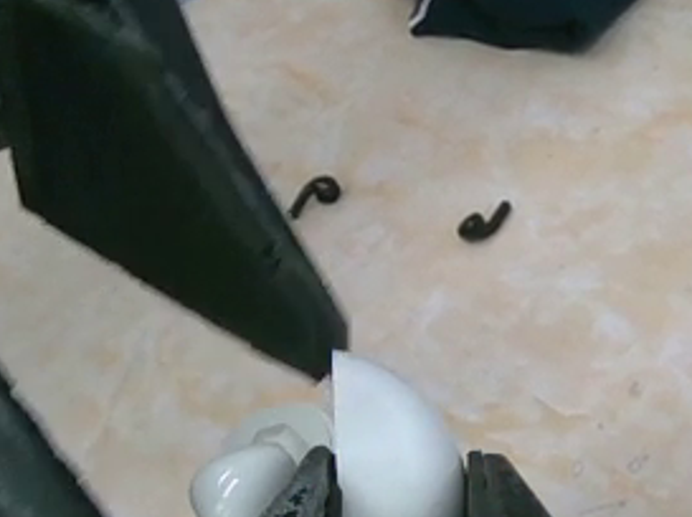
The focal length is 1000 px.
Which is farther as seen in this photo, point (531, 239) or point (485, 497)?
point (531, 239)

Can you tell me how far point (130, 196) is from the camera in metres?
0.17

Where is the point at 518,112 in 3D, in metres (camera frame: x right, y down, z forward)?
(0.100, -0.084, 0.577)

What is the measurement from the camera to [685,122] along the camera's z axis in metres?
0.54

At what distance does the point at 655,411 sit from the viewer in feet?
1.37

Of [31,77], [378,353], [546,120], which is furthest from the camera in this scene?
[546,120]

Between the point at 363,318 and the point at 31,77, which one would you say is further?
the point at 363,318

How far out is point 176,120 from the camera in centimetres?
15.7

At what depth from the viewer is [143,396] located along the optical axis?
50.5 cm

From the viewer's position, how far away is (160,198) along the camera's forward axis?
0.17 metres

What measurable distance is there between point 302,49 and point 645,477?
39.2 cm

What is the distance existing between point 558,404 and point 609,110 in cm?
20.1

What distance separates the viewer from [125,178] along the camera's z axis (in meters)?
0.17

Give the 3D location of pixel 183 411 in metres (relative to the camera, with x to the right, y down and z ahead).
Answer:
(-0.078, 0.075, 0.490)

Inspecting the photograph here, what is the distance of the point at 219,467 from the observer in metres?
0.14

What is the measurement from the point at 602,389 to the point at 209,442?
185 millimetres

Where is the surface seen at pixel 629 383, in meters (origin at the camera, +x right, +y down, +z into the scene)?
(0.127, 0.056, 0.431)

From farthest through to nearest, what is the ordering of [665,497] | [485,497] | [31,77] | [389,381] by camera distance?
[665,497] → [31,77] → [389,381] → [485,497]

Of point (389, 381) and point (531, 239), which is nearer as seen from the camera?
point (389, 381)

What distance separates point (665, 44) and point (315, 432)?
0.49 m

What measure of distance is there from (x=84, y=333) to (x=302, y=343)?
1.344 ft

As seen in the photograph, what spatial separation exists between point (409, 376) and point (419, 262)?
7.3 centimetres

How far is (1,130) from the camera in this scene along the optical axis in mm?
190
